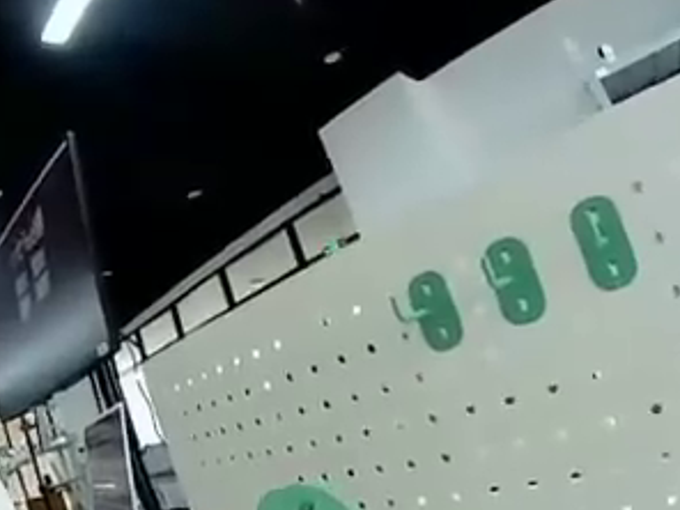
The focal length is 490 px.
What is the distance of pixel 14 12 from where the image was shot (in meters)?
1.615

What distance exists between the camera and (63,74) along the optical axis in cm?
212.2

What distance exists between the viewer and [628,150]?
0.661 ft

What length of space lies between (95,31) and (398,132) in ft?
5.956

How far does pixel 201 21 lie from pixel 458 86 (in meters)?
1.538

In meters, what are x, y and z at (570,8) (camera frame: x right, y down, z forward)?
(1.342, -1.447, 2.313)

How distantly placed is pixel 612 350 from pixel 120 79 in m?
2.732

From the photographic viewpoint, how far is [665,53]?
1.720 meters

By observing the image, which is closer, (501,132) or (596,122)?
(596,122)

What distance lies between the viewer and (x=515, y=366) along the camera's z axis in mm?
242

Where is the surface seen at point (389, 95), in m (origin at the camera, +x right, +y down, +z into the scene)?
(0.323, -1.010, 2.951)

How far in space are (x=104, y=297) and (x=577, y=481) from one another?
59.8cm

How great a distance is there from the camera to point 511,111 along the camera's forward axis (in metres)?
2.609

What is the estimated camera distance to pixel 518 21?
257.5cm

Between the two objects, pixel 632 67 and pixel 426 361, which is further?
pixel 632 67

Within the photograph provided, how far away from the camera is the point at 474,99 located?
2.756m

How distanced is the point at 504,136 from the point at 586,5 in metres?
0.971

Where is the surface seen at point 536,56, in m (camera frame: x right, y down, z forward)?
(1.142, -1.166, 2.487)

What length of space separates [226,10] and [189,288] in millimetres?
3381

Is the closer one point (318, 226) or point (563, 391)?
point (563, 391)

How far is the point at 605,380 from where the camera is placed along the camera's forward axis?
21.2 centimetres

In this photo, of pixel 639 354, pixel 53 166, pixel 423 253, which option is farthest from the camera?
pixel 53 166

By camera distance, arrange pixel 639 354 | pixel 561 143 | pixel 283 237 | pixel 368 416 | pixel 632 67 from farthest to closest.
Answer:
1. pixel 283 237
2. pixel 632 67
3. pixel 368 416
4. pixel 561 143
5. pixel 639 354
